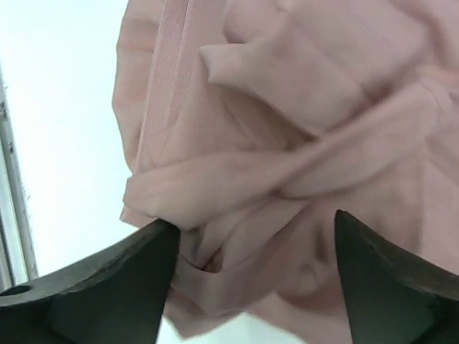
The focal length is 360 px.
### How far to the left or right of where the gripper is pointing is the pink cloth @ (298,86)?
Right 1.6 cm.

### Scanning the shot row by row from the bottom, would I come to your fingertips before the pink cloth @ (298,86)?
Yes.

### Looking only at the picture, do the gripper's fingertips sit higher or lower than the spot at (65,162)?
Lower.

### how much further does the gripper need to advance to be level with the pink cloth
2.3 cm.

